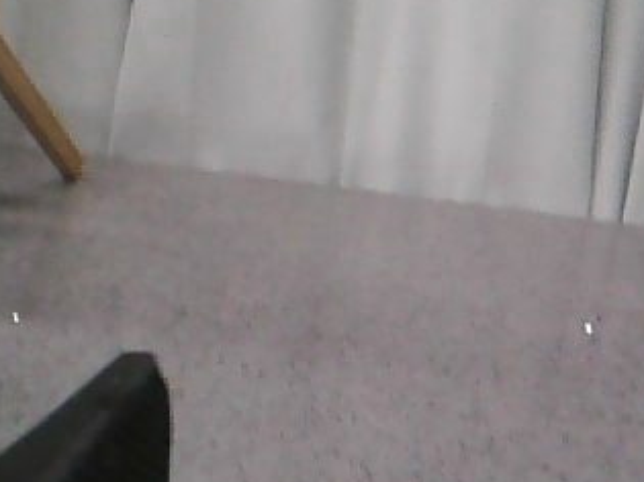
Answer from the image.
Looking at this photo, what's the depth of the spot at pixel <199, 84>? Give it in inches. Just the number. 30.8
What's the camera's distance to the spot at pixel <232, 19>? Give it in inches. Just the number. 29.9
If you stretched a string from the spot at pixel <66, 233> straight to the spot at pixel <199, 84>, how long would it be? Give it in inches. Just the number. 6.9
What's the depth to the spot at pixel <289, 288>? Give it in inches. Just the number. 24.1
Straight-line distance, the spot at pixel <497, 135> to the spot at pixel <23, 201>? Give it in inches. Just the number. 13.5
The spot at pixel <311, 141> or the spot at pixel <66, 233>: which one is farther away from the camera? spot at pixel <311, 141>
